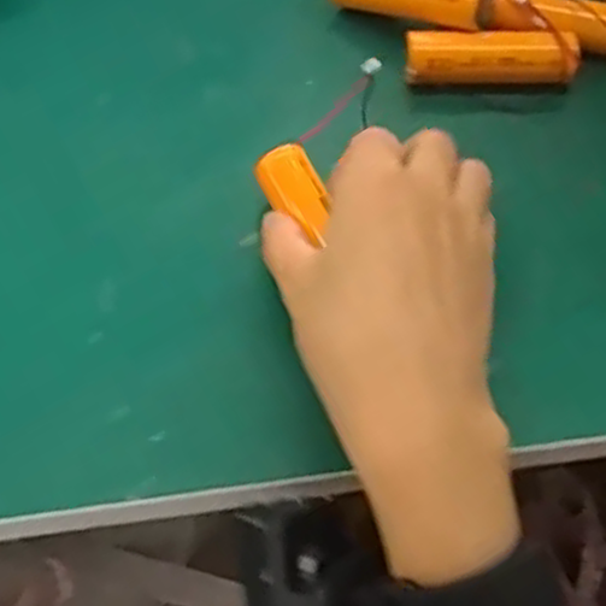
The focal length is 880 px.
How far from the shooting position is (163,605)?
494 mm

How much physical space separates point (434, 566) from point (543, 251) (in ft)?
0.482

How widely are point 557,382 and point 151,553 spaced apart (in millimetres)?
270

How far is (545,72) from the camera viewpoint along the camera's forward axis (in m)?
0.369

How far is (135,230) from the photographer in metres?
0.351

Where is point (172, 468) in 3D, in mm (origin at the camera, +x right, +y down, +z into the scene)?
(-44, 56, 303)

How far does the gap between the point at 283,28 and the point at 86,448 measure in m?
0.206

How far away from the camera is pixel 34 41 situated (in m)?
0.396

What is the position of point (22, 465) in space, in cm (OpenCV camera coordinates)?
(-9.5, 5.5, 30.4)

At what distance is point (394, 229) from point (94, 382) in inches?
5.03

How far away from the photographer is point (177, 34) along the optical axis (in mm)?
392

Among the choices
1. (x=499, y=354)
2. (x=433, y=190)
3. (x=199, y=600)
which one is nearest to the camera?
(x=433, y=190)

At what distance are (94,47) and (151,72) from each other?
0.031 m

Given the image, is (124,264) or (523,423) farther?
(124,264)

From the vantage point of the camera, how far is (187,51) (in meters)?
0.389

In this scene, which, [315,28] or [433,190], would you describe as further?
[315,28]

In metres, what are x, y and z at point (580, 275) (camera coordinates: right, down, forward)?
(0.107, -0.011, 0.339)

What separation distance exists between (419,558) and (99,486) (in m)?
0.115

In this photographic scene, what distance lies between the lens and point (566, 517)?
0.798 metres

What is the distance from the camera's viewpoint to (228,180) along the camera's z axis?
36.0 cm

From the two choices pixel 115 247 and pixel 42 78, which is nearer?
pixel 115 247

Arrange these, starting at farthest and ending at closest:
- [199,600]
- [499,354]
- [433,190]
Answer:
[199,600] → [499,354] → [433,190]

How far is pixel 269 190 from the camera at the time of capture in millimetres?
333
